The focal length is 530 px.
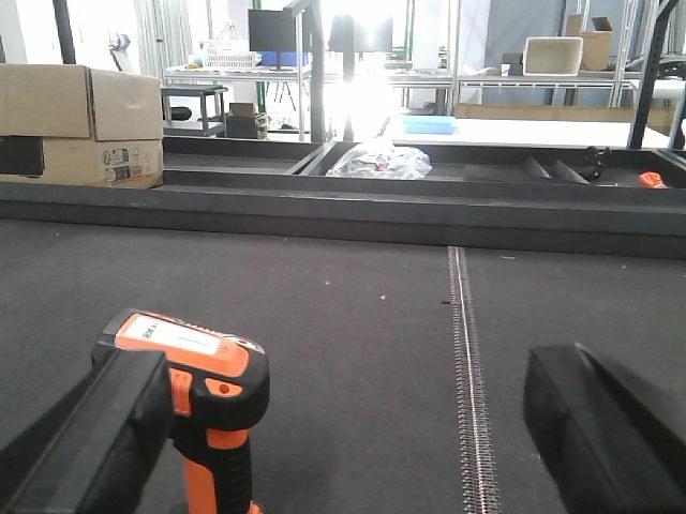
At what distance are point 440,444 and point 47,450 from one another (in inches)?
18.10

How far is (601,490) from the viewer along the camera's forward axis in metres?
0.080

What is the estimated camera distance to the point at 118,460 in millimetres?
83

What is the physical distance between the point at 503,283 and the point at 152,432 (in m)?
0.753

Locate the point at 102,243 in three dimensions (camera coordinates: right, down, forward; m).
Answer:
(-0.422, 0.007, 0.946)

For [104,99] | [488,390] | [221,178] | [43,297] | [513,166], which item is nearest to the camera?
[488,390]

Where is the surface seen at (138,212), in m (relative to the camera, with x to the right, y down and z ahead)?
(-0.383, -0.051, 1.011)

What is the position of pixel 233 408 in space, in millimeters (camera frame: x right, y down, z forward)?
(-65, 101, 319)

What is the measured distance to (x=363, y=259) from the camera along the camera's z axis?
0.879 meters

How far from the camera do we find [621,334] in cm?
66.6

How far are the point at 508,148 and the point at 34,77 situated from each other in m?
1.467

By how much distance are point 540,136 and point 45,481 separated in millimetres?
2287

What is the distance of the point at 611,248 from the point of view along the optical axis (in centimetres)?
89.0

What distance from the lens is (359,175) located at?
1.639m

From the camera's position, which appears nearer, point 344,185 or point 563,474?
point 563,474

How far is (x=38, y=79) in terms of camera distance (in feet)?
3.232

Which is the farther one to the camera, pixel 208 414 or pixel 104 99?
pixel 104 99

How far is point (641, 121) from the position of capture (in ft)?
5.978

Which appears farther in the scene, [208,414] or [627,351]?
[627,351]

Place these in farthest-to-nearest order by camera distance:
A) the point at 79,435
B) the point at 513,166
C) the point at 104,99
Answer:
the point at 513,166, the point at 104,99, the point at 79,435

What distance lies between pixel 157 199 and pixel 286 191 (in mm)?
322

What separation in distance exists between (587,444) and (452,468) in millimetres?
418

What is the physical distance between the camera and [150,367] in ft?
0.339
